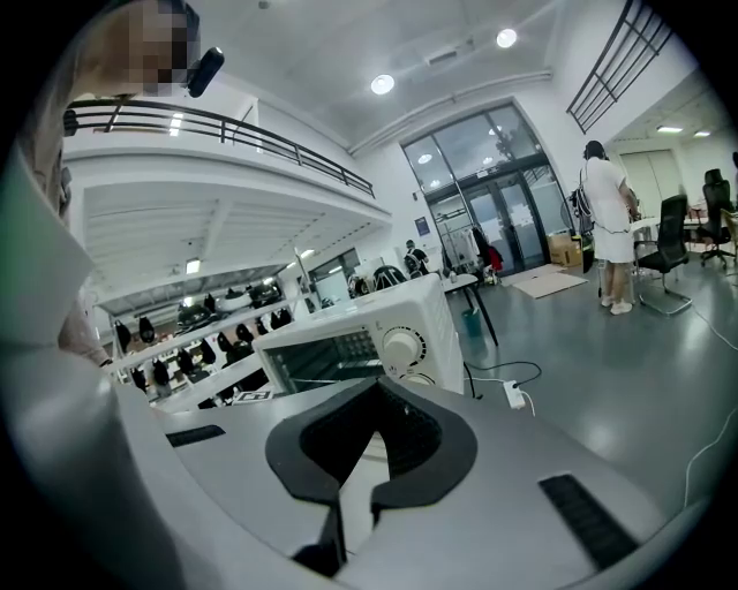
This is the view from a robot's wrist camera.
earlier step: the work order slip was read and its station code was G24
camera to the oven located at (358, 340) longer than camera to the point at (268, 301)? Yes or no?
no
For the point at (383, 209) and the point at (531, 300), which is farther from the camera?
point at (383, 209)
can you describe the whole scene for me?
it's a wide fisheye view of a bright, high-ceilinged workspace with white walls, a railed upper level and tall glass doors. a white countertop oven with a dial sits just past the gripper, and a person in white stands near some black office chairs on the right. there are shelves with lots of dark items on the left and a few cables on the grey floor.
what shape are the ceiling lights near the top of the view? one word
round
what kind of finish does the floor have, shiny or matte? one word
shiny
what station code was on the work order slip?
station code G24
